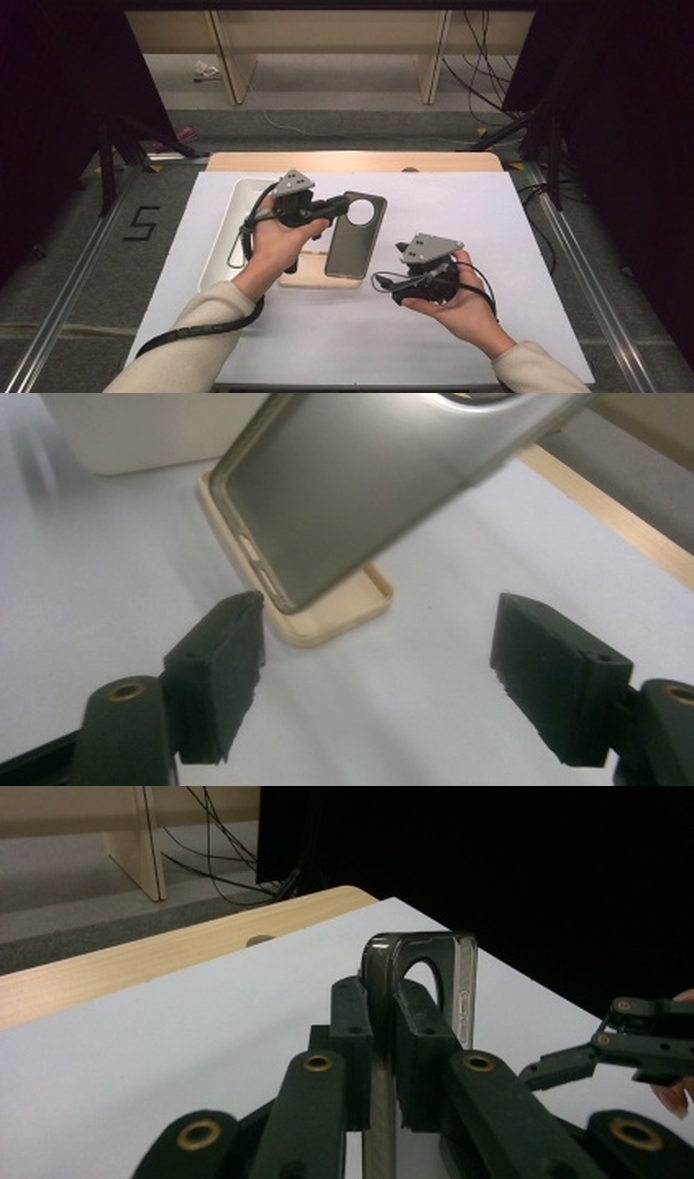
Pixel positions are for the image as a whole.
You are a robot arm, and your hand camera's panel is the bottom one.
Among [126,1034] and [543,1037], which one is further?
[543,1037]

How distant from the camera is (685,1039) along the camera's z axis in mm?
174

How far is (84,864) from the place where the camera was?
1785mm

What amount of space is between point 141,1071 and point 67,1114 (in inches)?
2.00

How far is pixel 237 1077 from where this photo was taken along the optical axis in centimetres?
29.0

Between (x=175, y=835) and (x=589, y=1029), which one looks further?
(x=175, y=835)

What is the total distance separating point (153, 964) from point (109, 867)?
5.937 ft

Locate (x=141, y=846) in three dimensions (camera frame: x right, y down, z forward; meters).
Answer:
(-0.868, -0.581, 1.494)

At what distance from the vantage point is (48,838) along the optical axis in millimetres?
1903

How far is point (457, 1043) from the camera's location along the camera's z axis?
0.078 m

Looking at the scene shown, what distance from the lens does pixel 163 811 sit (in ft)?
4.704

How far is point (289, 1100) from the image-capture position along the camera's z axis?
6.1cm

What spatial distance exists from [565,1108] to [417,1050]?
0.331m

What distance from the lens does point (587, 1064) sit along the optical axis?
0.176 metres

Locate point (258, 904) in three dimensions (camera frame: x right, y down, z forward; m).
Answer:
(-0.442, -0.389, 1.769)

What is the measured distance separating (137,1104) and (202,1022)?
0.290ft

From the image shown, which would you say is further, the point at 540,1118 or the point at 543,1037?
the point at 543,1037

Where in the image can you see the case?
[426,961]
